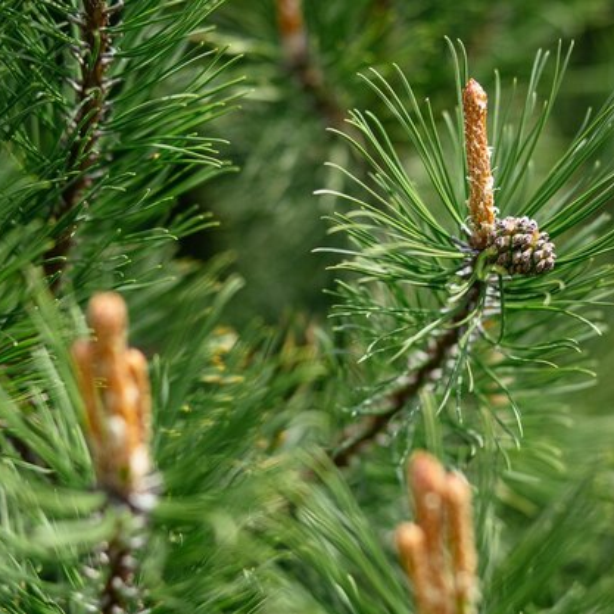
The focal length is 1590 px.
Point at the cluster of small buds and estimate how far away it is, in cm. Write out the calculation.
Pixel: (115, 401)
Opposite edges: (100, 293), (131, 504)
Span in the image = sqrt((131 - 100)^2 + (504 - 293)^2) = 213 px
Actual span: about 4.9 cm
Depth = focal length * actual span / span in the image = 1590 * 4.9 / 213 = 36.6 cm
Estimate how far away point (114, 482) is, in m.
0.38
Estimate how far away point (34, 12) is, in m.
0.44
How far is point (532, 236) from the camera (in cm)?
43.0
